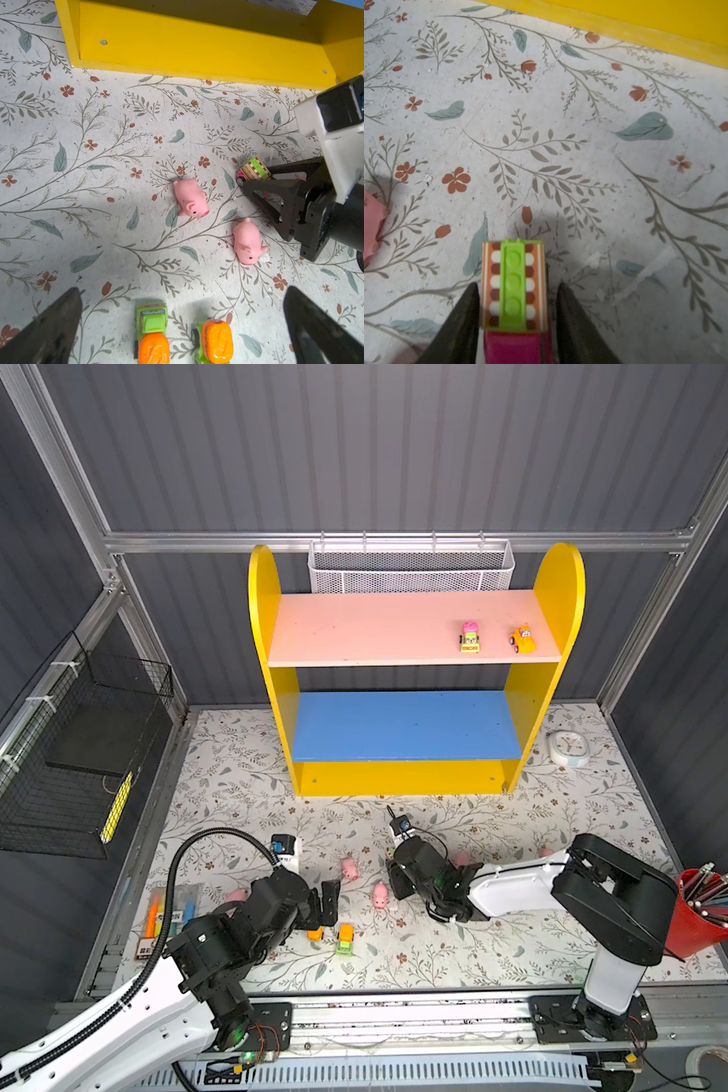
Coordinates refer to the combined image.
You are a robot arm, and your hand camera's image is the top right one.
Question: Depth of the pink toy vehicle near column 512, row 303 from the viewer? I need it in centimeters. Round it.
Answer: 7

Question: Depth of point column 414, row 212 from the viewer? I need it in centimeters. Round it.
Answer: 11

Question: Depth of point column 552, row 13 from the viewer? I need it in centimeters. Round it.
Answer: 16

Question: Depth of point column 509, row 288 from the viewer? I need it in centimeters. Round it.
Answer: 7

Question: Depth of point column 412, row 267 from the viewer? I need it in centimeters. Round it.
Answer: 10

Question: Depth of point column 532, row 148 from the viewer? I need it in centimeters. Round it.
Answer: 13

